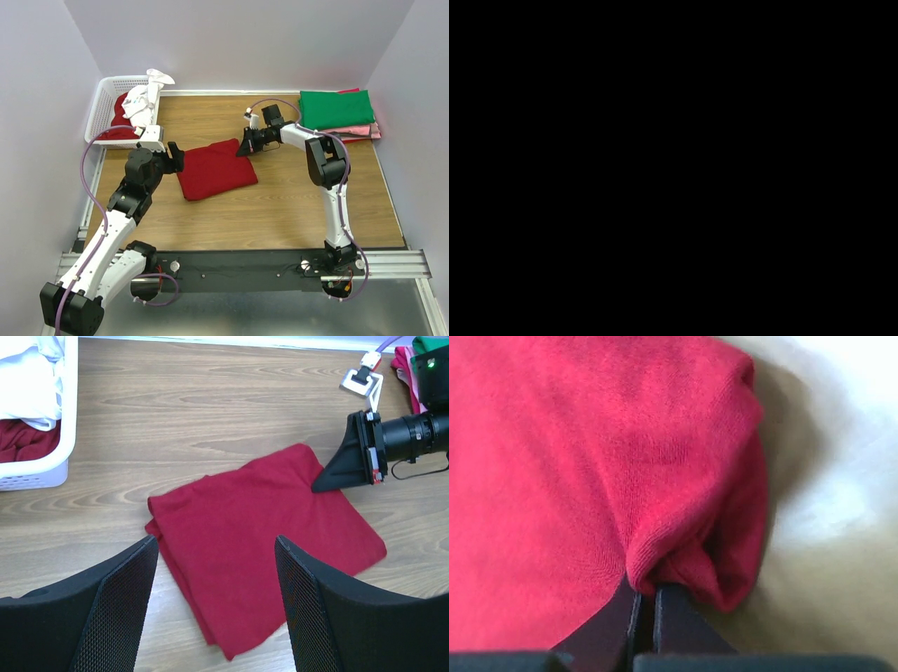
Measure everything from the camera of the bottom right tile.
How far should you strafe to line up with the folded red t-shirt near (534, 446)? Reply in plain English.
The lateral shift required before the jaws line up with the folded red t-shirt near (534, 446) is 0.047m to the left.
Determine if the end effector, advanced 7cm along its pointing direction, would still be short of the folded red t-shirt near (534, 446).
no
